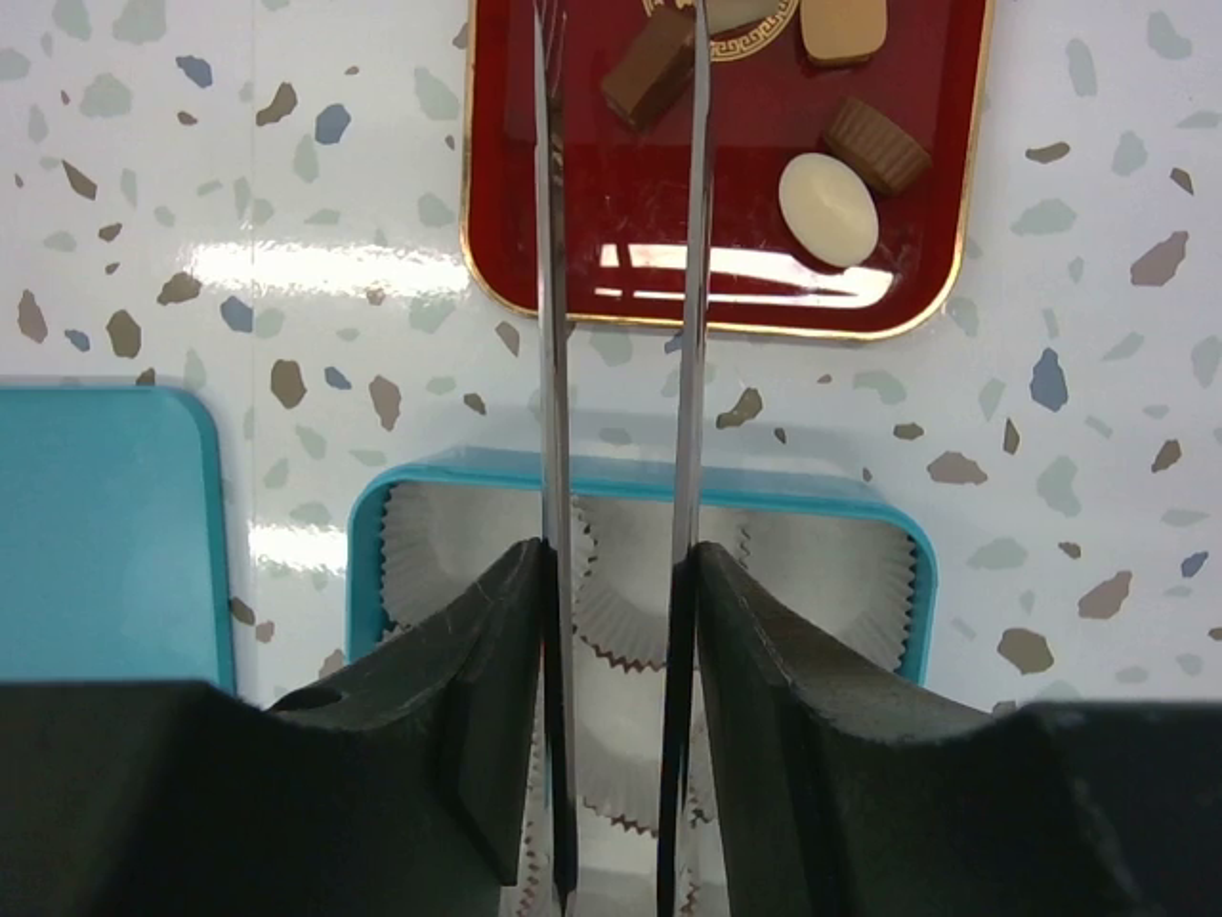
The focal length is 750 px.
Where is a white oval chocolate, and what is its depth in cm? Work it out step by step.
Pixel: (827, 205)
Edges: (786, 167), (871, 252)
Span in pixels = √((871 − 786)² + (252 − 167)²) = 120 px
True span ≈ 3.9 cm
Depth = focal length × true span ÷ span in pixels = 750 × 3.9 ÷ 120 = 24.4 cm
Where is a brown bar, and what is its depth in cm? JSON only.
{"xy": [650, 75], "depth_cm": 24.3}
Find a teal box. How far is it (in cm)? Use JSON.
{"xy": [842, 503], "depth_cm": 22.5}
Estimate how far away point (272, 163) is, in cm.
28.2
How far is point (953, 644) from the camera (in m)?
0.281
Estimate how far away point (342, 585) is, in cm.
30.3
